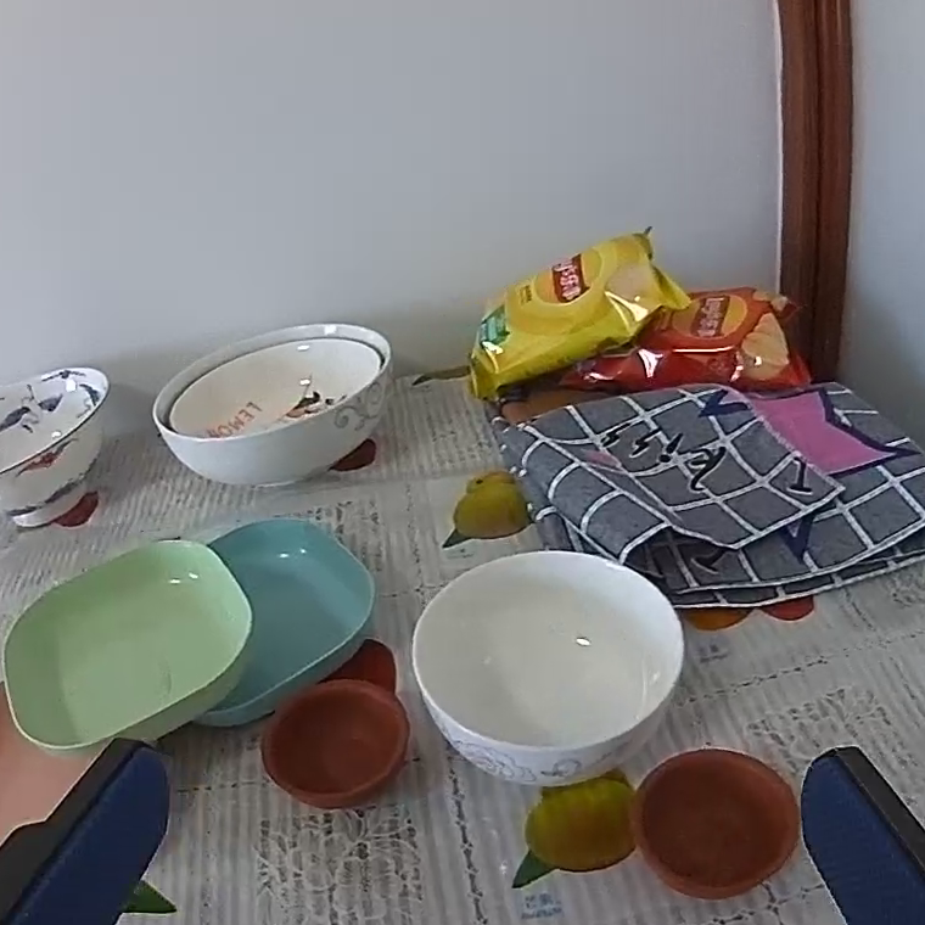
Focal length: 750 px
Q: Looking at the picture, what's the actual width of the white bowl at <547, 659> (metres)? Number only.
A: 0.121
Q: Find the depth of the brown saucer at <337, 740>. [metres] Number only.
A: 0.358
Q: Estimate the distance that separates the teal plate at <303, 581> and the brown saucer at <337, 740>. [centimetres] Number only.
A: 13.5
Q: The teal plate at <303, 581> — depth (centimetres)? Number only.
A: 46.5
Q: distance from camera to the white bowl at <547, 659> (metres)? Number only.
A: 0.378
